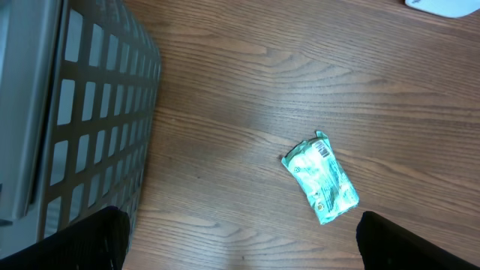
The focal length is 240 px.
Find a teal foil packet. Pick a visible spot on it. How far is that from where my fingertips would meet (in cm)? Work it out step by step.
Where the fingertips would meet: pixel (238, 222), depth ≈ 9.5 cm
Teal foil packet: pixel (321, 180), depth ≈ 35.9 cm
Forward = object depth - fingertip depth = 35.9 - 9.5 = 26.4 cm
Right of the fingertips ≈ 11.9 cm
Down from the fingertips ≈ 3.2 cm
Distance = sqrt(forward^2 + right^2 + down^2) = sqrt(26.4^2 + 11.9^2 + 3.2^2) = 29.1 cm
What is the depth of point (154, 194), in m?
0.392
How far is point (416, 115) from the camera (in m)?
0.369
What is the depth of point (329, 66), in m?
0.361
